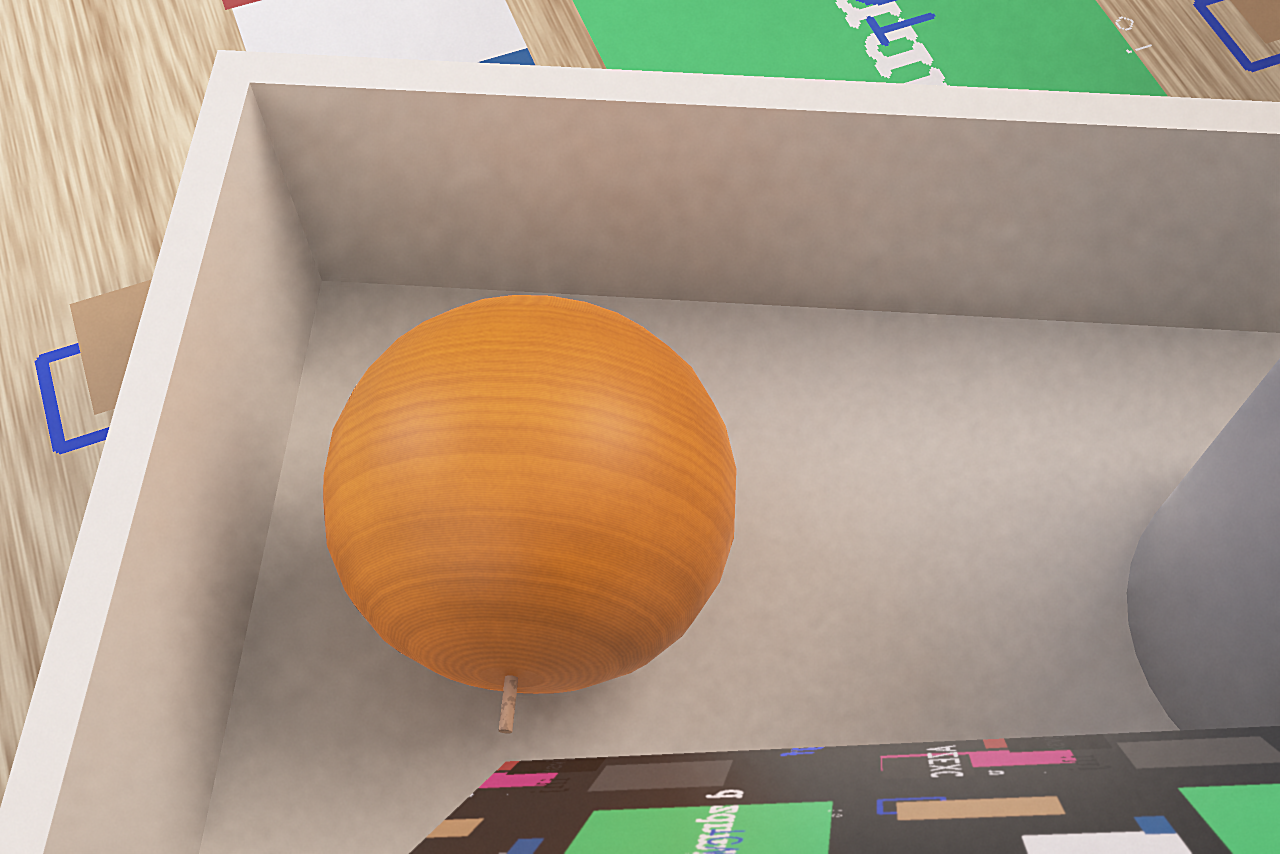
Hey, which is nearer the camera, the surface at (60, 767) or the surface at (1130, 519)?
the surface at (60, 767)
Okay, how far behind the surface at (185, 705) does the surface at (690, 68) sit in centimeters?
11.8cm
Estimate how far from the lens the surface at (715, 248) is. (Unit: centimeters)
32.0cm
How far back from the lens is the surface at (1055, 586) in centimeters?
30.3cm
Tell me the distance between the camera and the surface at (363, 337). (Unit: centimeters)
33.5cm
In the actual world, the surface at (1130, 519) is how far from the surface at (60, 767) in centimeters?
22.9cm
